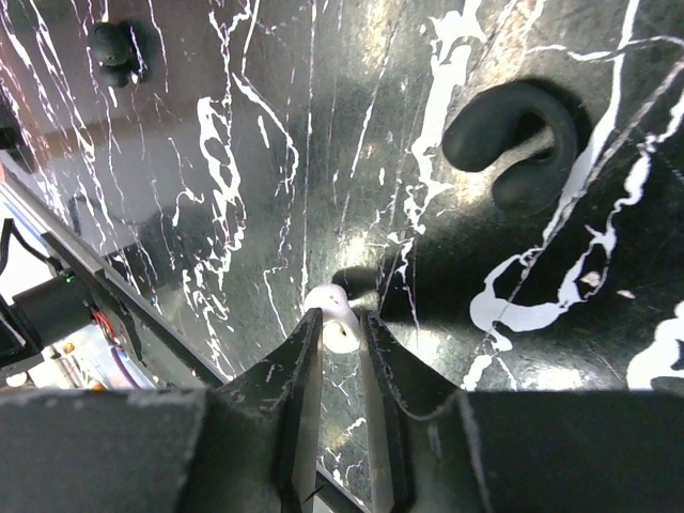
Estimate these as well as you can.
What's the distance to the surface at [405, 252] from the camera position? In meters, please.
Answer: 0.129 meters
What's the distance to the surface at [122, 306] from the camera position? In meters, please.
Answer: 0.404 meters
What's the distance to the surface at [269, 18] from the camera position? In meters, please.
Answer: 0.122 meters
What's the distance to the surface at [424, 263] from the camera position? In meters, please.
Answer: 0.125 meters
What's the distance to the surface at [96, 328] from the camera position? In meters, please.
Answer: 0.558 meters
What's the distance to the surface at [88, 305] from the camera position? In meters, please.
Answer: 0.441 meters
